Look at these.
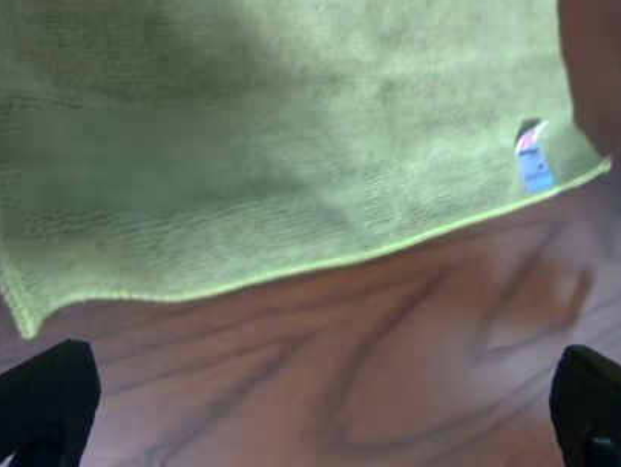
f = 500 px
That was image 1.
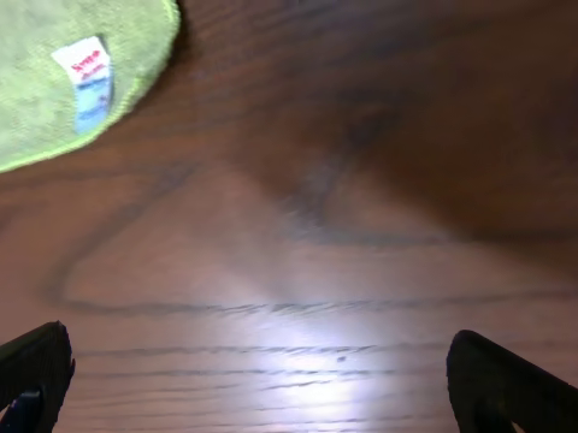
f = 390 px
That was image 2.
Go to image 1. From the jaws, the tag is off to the right as seen in the photo.
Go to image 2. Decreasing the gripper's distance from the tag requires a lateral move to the left.
